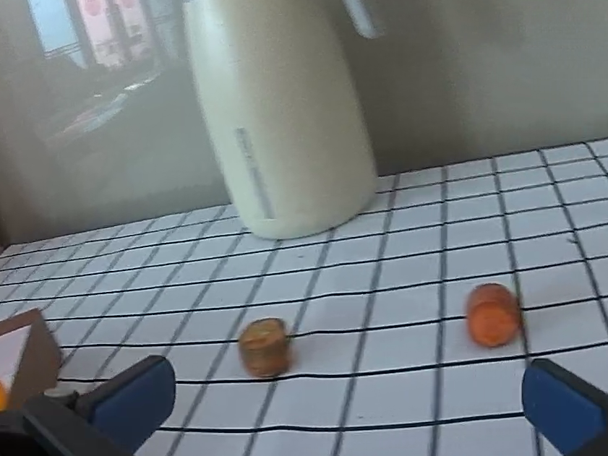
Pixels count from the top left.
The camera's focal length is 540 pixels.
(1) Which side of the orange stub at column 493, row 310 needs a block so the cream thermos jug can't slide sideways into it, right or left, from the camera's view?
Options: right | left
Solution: left
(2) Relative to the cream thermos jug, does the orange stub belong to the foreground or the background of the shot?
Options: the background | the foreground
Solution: the foreground
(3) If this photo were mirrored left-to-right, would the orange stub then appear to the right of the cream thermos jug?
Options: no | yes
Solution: no
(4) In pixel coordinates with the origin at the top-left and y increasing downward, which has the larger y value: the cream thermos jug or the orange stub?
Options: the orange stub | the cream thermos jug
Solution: the orange stub
